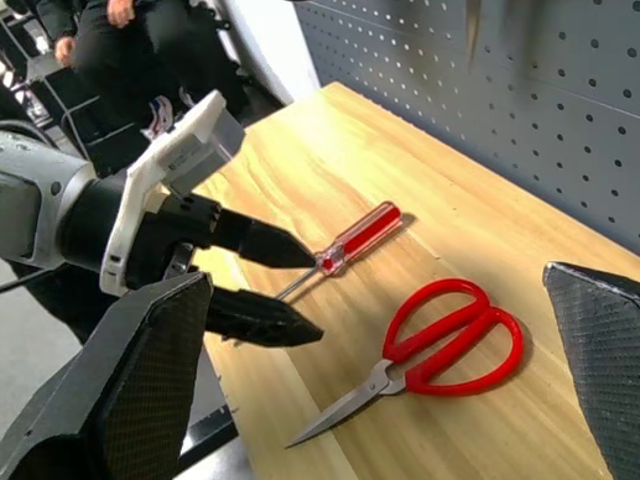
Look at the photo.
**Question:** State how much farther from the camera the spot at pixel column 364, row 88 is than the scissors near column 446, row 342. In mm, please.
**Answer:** ~338 millimeters

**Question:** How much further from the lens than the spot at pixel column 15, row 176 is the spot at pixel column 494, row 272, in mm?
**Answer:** ~118 millimeters

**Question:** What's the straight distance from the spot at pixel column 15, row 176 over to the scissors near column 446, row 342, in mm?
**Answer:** ~279 millimeters

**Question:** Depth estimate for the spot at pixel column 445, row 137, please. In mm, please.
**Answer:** ~533 millimeters

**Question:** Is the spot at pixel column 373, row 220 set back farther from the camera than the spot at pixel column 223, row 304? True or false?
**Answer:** True

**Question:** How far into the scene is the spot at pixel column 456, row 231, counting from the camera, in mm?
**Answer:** ~411 millimeters

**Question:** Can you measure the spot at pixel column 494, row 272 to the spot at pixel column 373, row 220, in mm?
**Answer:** ~117 millimeters

